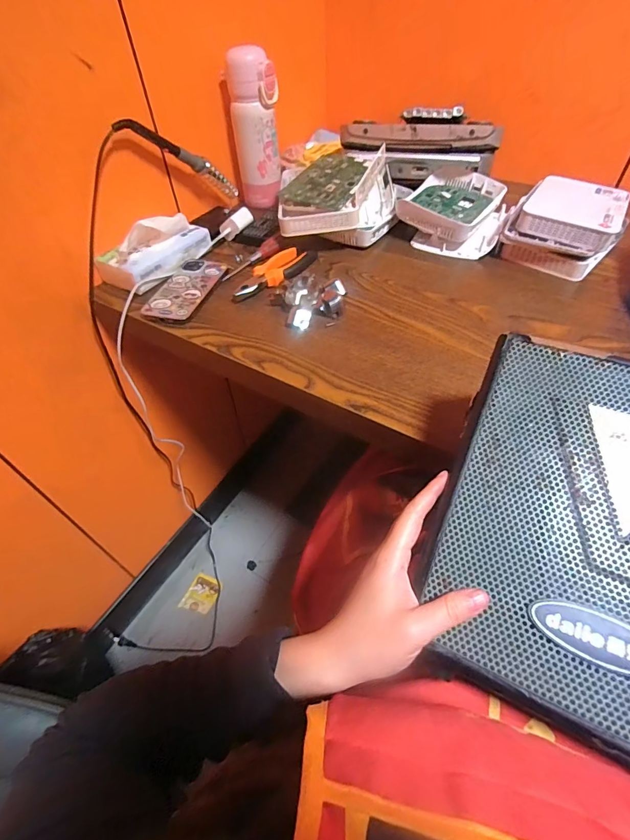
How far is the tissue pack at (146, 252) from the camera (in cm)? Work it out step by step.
Opposite edges: (101, 281), (197, 225)
Actual size across the line of sight: about 16.5 cm
Apparent size = sqrt((197 - 101)^2 + (281 - 225)^2) = 111 px
Focal length: about 400 px
Depth = focal length * actual size / apparent size = 400 * 16.5 / 111 = 59.5 cm
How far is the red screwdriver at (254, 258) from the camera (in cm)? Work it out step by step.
Opposite edges: (223, 281), (278, 236)
Actual size across the line of sight: about 11.0 cm
Apparent size = sqrt((278 - 223)^2 + (281 - 236)^2) = 71 px
Depth = focal length * actual size / apparent size = 400 * 11.0 / 71 = 62.0 cm
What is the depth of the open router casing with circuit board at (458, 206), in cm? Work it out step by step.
Opposite edges: (396, 215), (506, 188)
Actual size across the line of sight: about 19.2 cm
Apparent size = sqrt((506 - 396)^2 + (215 - 188)^2) = 113 px
Depth = focal length * actual size / apparent size = 400 * 19.2 / 113 = 68.0 cm
